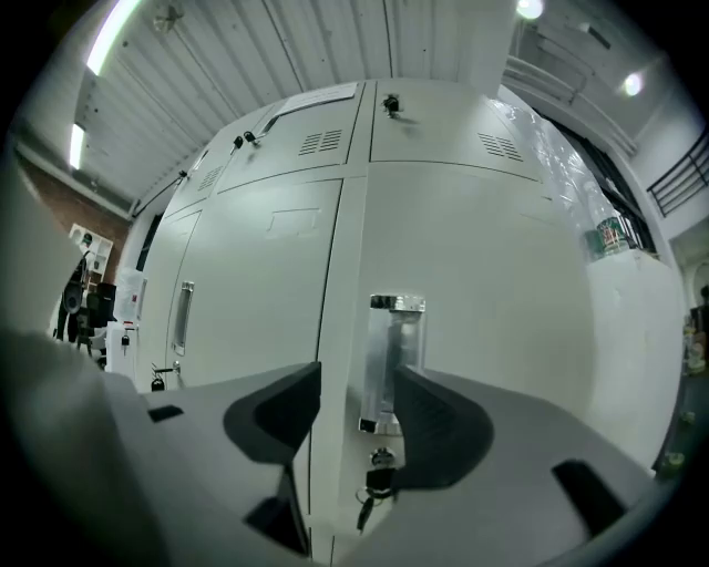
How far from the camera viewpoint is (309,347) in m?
0.144

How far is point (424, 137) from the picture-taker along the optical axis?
193 mm

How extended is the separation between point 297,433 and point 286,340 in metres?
0.097

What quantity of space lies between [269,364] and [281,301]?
6.5 cm

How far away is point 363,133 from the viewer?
21.4cm

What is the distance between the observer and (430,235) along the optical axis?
0.501ft

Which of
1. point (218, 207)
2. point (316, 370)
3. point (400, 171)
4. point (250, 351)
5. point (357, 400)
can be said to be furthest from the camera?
point (218, 207)

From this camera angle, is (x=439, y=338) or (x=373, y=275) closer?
(x=439, y=338)

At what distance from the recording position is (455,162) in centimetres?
17.3

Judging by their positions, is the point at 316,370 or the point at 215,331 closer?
the point at 316,370

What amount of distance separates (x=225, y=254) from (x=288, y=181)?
5.33 inches

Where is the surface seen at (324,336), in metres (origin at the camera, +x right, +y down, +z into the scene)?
(-0.031, 0.048, 0.145)

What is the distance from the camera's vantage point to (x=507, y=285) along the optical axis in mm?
128

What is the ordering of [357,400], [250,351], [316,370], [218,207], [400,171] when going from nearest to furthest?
[316,370] → [357,400] → [250,351] → [400,171] → [218,207]

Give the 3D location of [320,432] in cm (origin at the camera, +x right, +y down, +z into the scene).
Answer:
(-3.5, 13.9, 12.2)

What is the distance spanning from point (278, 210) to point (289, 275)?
94 millimetres

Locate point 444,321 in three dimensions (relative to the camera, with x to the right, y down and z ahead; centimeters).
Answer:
(7.3, 3.3, 13.1)

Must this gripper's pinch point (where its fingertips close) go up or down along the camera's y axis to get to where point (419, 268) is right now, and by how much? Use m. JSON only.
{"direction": "up", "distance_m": 0.066}

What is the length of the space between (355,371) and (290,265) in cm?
12.2

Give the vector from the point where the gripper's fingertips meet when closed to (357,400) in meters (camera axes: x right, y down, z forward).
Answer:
(0.006, 0.047, 0.018)

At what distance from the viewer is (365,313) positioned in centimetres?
14.3

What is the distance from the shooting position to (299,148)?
0.229 m

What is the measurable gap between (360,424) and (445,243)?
0.589 ft

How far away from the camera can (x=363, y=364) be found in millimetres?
131

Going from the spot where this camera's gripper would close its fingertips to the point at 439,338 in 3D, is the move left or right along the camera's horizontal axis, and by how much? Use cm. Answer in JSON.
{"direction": "right", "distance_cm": 7.4}

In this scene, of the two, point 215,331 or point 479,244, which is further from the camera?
point 215,331

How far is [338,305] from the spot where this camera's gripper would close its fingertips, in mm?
55
